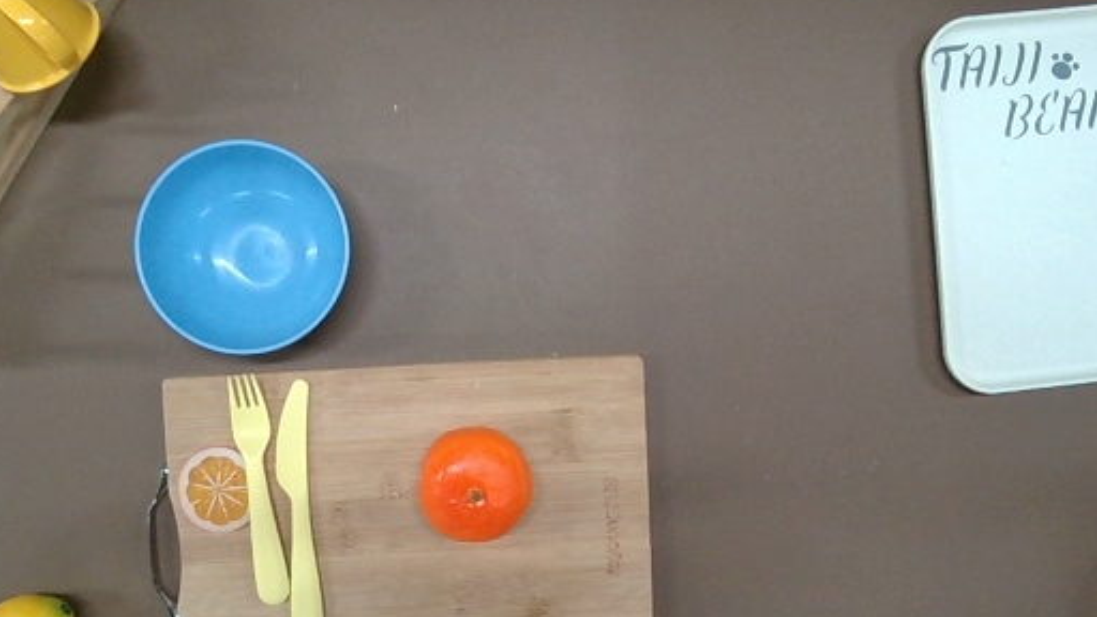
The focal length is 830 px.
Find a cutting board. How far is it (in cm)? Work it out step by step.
Location: (530, 613)
Endpoints: (180, 546), (647, 525)
Span in pixels = √((647 − 180)² + (546 − 525)²) = 467 px
True span ≈ 32.3 cm
Distance = focal length × true span / span in pixels = 830 × 32.3 / 467 = 57.4 cm
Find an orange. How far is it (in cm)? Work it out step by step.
Location: (478, 474)
Endpoints: (476, 427), (476, 540)
Span in pixels = 540 − 427 = 113 px
True span ≈ 7.3 cm
Distance = focal length × true span / span in pixels = 830 × 7.3 / 113 = 53.6 cm
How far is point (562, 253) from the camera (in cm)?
58.4
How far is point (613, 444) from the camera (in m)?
0.576
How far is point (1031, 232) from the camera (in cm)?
59.2
